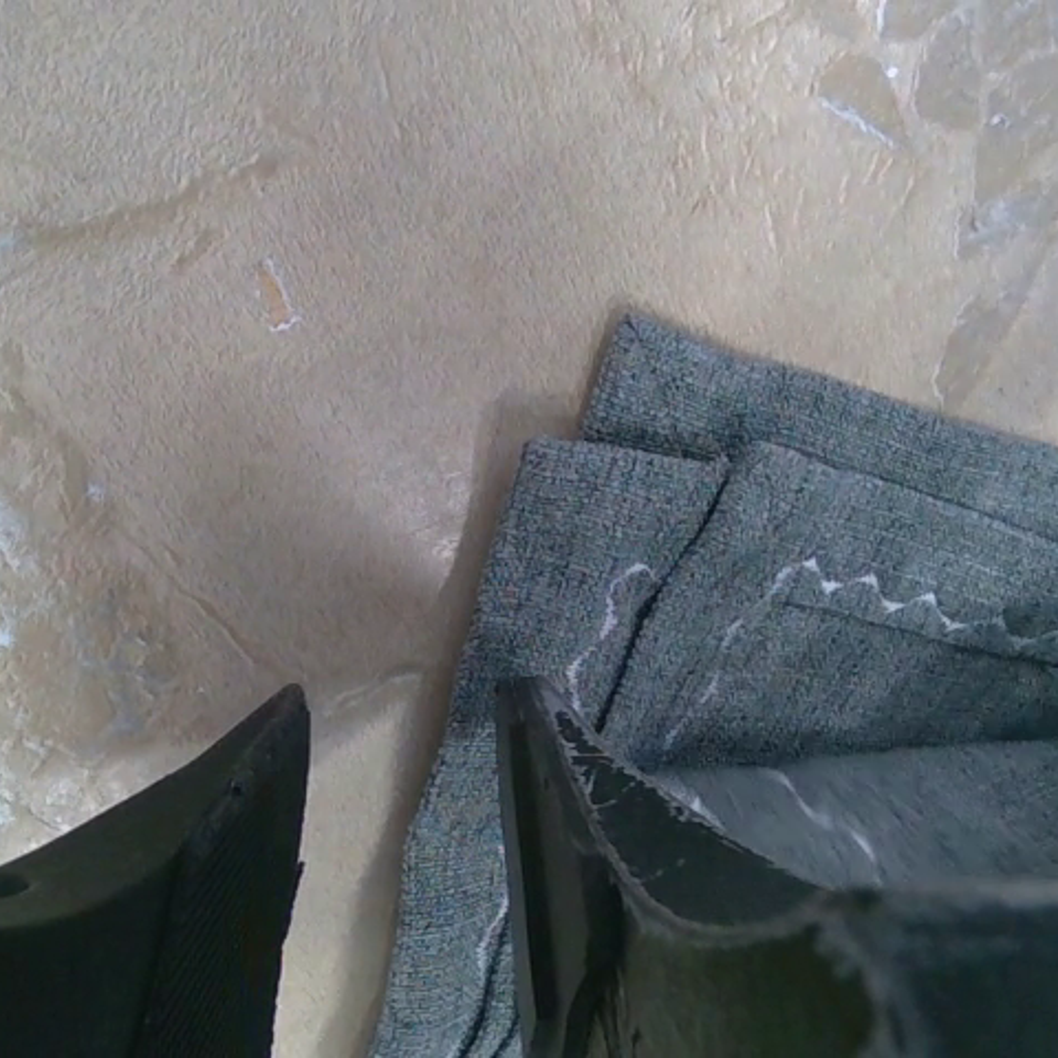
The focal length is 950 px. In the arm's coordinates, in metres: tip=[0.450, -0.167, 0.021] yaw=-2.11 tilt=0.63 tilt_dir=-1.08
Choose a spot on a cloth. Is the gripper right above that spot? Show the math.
Cloth: pixel (948, 655)
Where the gripper would land: (400, 676)
Offset right in the image ≈ 0.120 m
Offset up in the image ≈ -0.013 m (measured parallel to the ground, though from here the point appears above the landing spot)
Image right, in the arm's axes = (cos(yaw), sin(yaw)) = (cos(-2.11), sin(-2.11)) = (-0.513, -0.858)
Image up, in the arm's axes = (-sin(yaw), cos(yaw)) = (0.858, -0.513)
Move = offset right · image right + offset up · image up = 0.120 · (-0.513, -0.858) + (-0.013) · (0.858, -0.513) = (-0.073, -0.096) m
Goal = tip + move = (0.450, -0.167) + (-0.073, -0.096) = (0.377, -0.263) m
Distance to move = √((-0.073)² + (-0.096)²) = 0.121 m
Lined up (within 0.02 m)? 0.121 ≥ 0.02, so no
